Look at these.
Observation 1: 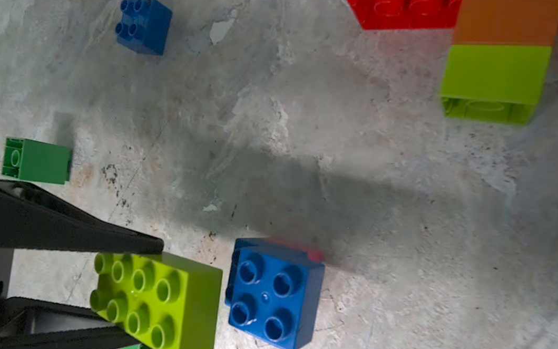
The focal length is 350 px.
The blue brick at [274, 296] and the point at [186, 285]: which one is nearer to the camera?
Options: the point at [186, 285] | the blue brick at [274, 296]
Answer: the point at [186, 285]
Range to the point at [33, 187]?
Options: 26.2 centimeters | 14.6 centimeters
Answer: 14.6 centimeters
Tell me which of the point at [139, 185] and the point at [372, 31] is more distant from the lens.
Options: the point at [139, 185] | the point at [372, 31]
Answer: the point at [139, 185]
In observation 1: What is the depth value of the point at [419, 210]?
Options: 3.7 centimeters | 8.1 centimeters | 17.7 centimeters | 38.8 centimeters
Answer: 17.7 centimeters
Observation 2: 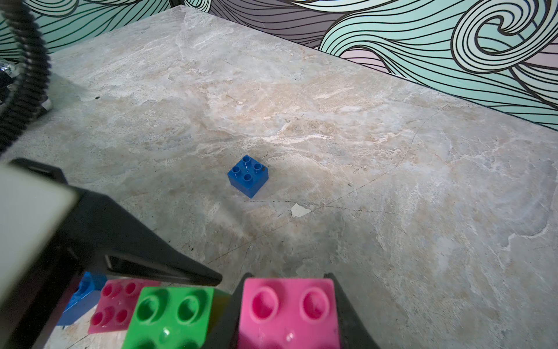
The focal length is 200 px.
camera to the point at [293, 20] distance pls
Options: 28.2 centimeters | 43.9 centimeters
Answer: 43.9 centimeters
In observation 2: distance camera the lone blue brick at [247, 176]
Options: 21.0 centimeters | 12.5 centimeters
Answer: 21.0 centimeters
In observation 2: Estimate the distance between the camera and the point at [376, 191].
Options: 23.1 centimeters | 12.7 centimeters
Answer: 23.1 centimeters
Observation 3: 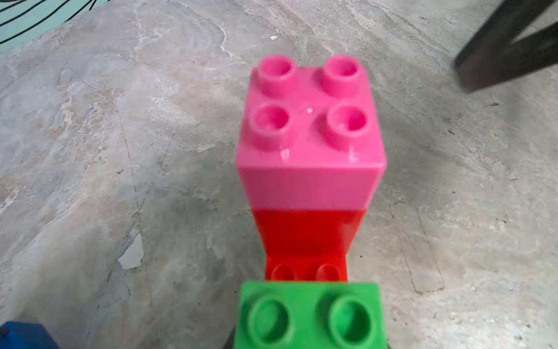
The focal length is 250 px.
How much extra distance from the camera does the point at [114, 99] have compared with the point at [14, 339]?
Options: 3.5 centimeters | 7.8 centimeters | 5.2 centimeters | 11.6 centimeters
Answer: 11.6 centimeters
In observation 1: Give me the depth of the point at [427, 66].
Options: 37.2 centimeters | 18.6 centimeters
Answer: 18.6 centimeters
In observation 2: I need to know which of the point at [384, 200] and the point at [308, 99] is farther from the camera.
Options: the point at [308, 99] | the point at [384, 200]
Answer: the point at [308, 99]
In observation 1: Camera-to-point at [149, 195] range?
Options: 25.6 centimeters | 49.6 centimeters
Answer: 25.6 centimeters
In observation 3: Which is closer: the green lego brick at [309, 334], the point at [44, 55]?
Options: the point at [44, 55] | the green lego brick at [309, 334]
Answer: the green lego brick at [309, 334]
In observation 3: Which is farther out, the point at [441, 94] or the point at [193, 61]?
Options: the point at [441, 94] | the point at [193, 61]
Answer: the point at [193, 61]
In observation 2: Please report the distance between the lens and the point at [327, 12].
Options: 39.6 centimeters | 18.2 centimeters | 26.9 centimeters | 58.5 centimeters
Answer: 39.6 centimeters
